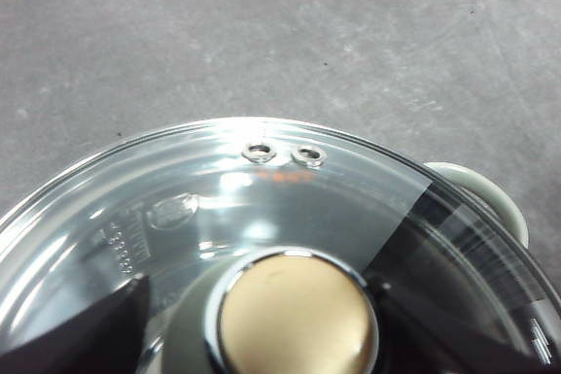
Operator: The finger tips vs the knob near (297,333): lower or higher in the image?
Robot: higher
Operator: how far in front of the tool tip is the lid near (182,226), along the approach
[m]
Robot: 0.078
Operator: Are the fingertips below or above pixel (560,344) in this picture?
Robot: above
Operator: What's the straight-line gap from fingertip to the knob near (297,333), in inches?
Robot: 1.1
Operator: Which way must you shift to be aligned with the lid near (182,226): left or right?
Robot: left
